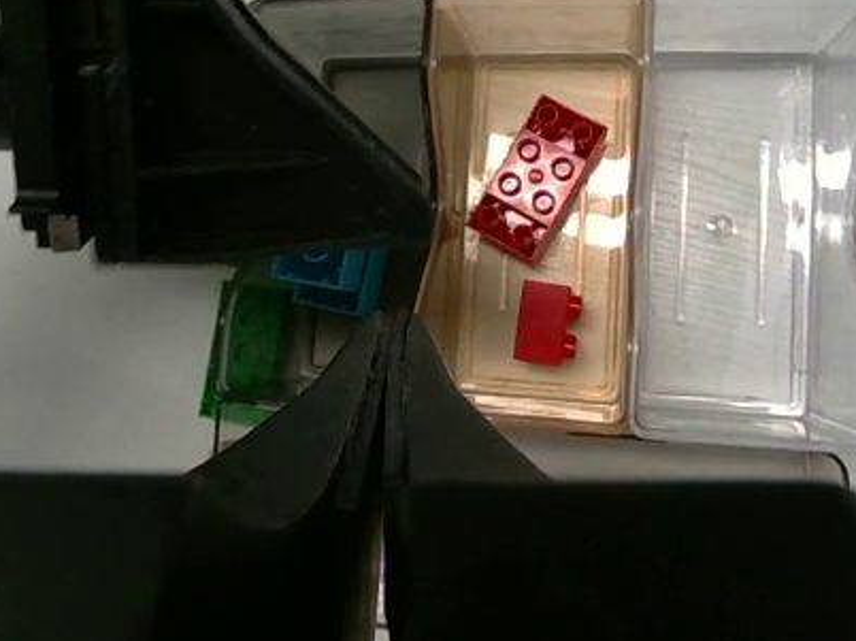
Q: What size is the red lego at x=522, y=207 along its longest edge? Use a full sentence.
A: Based on the photo, the length of the red lego at x=522, y=207 is estimated at 6.4 centimetres.
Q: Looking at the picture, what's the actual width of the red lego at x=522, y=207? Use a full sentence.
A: The true width of the red lego at x=522, y=207 is 3.3 centimetres.
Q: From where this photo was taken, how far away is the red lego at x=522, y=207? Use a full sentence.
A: The distance from the camera to the red lego at x=522, y=207 is 34.4 centimetres.
